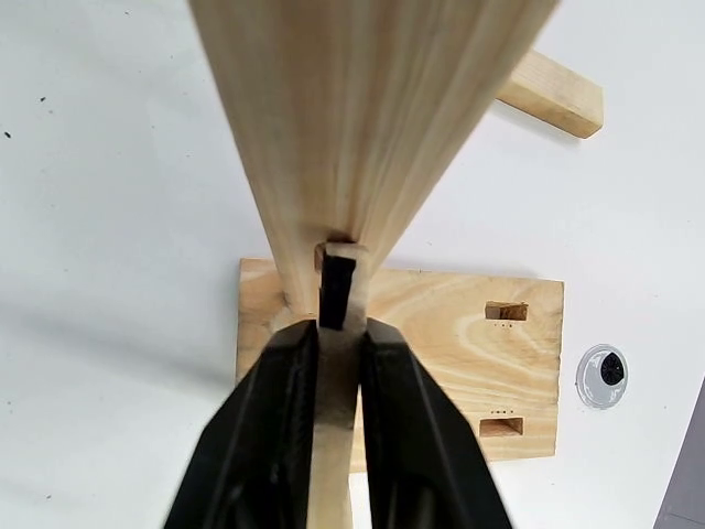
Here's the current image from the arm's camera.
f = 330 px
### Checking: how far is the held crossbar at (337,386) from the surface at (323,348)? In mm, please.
11 millimeters

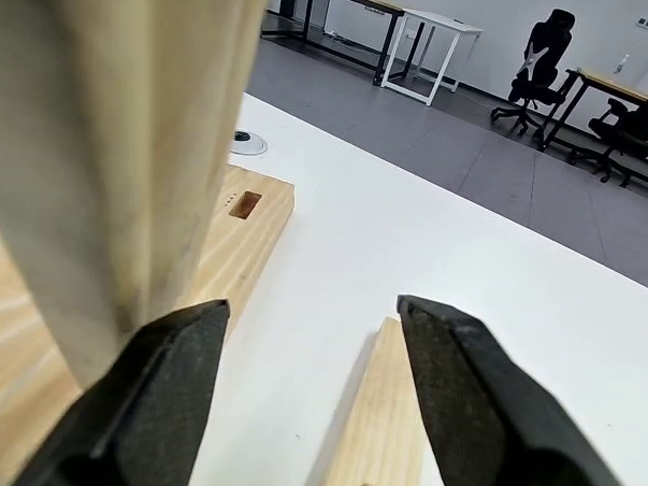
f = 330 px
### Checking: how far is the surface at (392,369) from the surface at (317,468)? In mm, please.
59 millimeters

